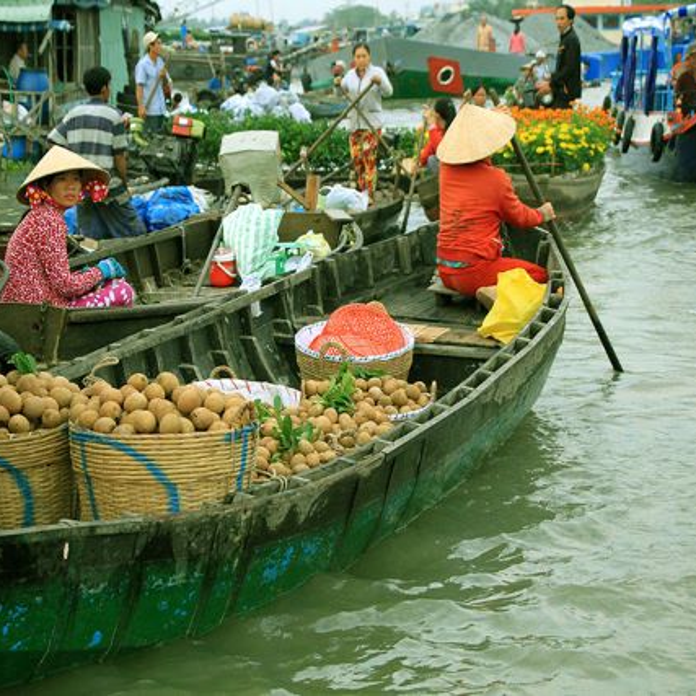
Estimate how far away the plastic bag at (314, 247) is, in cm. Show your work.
Endpoints: (306, 232), (324, 258)
True size ≈ 21.3 cm
Size in pixels = √((324 − 306)² + (258 − 232)²) = 32 px
Focal length ≈ 1320 px
Depth = focal length × true size / size in pixels = 1320 × 21.3 / 32 = 878.6 cm
